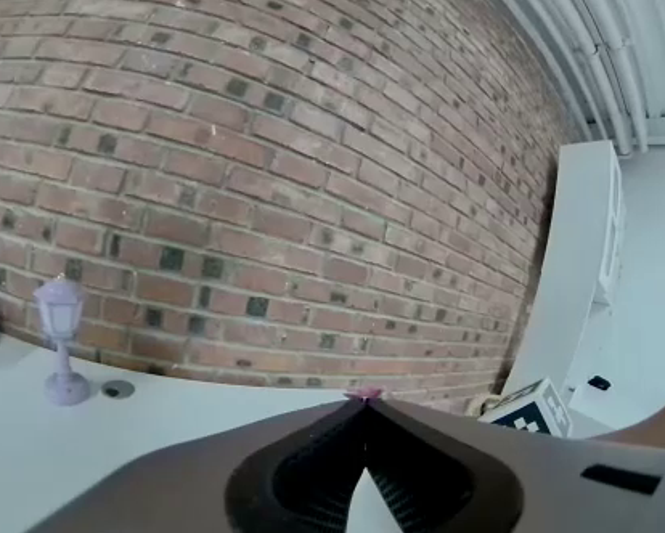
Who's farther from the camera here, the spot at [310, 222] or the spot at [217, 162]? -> the spot at [310, 222]
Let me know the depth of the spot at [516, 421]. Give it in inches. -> roughly 6 inches
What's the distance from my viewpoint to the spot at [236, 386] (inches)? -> roughly 19 inches
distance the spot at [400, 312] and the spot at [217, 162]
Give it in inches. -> roughly 22 inches
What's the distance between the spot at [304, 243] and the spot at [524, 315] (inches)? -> roughly 44 inches
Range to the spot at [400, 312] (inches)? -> roughly 25 inches
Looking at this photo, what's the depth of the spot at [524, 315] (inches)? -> roughly 38 inches
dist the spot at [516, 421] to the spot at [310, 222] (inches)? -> roughly 19 inches
